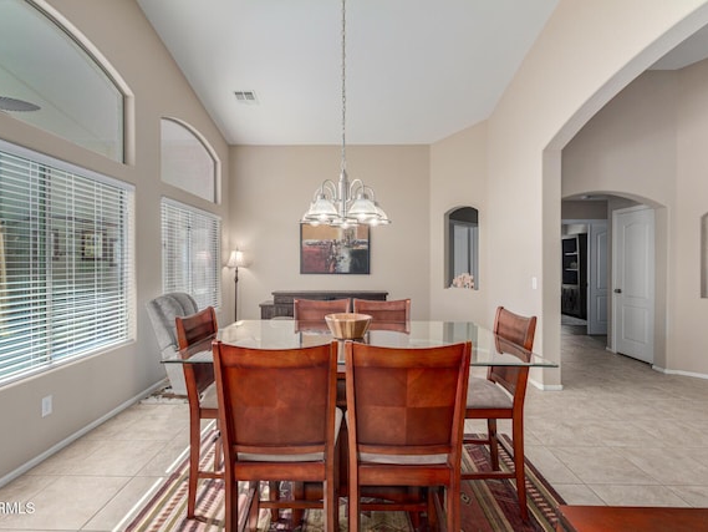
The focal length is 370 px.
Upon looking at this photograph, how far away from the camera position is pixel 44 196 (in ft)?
8.01

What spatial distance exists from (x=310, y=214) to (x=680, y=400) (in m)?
3.91

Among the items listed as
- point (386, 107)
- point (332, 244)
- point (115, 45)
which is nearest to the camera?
point (115, 45)

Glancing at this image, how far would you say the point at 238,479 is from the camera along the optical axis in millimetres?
1443

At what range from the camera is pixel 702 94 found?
432cm

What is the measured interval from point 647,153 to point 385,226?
3.42 m

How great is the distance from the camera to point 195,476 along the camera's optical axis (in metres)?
1.85

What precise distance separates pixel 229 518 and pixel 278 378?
583 millimetres

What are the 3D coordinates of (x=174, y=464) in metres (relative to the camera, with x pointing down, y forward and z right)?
(1.27, 2.37, -1.15)

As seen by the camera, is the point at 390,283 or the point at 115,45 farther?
the point at 390,283

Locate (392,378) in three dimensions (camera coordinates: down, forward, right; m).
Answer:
(0.41, 1.36, 0.14)

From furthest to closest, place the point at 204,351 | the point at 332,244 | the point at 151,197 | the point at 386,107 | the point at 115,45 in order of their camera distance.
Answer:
1. the point at 332,244
2. the point at 386,107
3. the point at 151,197
4. the point at 115,45
5. the point at 204,351

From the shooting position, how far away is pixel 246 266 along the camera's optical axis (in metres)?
6.05

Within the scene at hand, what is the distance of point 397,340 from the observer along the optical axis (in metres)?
2.27

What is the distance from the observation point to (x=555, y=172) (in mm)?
3844

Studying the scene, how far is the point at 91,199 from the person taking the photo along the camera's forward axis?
288cm

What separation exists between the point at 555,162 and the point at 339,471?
3.58 meters

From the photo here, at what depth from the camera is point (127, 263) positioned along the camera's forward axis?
3343mm

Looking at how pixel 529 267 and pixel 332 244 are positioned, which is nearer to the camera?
pixel 529 267

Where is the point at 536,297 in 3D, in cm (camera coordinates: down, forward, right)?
(32, 392, 189)

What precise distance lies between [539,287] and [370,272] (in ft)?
9.21

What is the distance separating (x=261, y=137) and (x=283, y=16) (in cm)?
257

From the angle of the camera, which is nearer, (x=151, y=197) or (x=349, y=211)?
(x=349, y=211)
